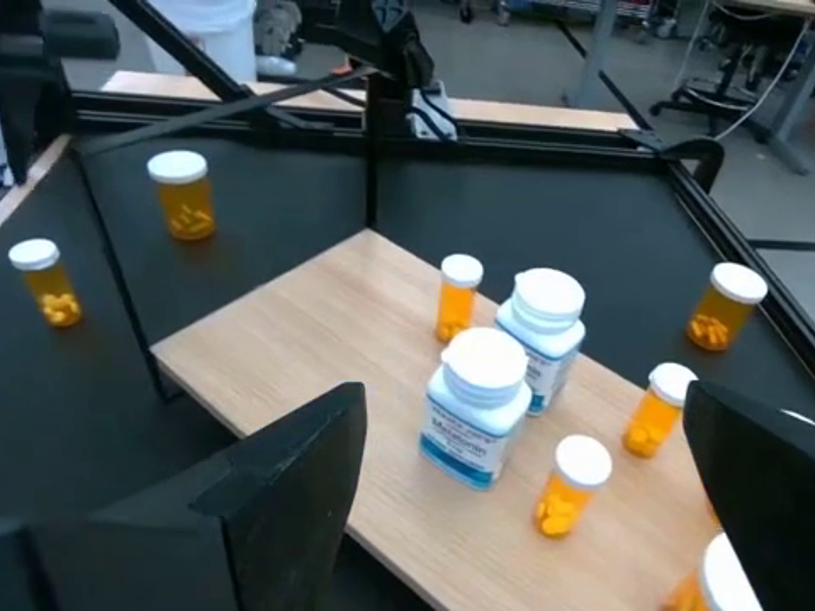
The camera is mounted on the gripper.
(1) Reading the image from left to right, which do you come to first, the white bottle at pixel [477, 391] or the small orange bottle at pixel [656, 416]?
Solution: the white bottle
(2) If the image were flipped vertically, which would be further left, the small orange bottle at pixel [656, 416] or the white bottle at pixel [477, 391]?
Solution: the white bottle
